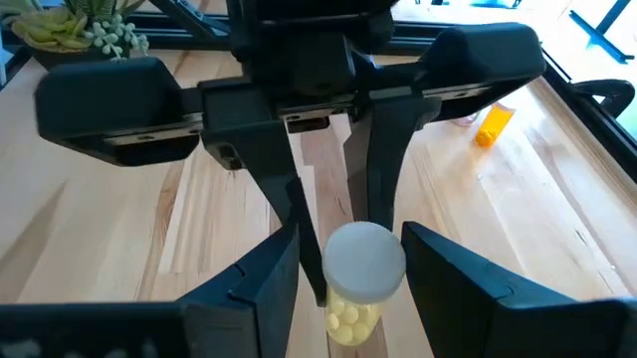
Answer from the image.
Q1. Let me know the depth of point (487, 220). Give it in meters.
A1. 0.314m.

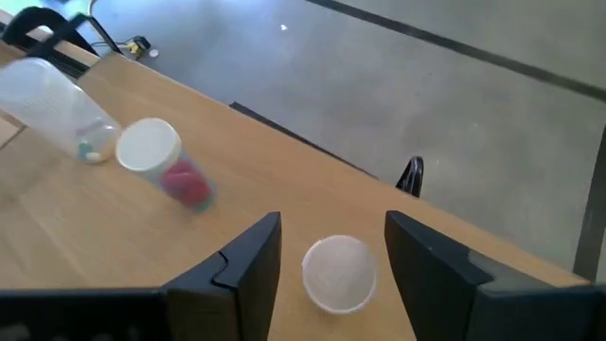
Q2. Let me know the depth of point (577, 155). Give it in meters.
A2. 1.269m.

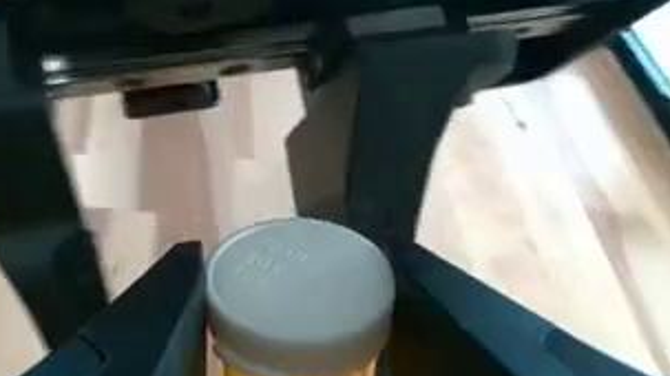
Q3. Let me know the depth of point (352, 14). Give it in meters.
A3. 0.138m.

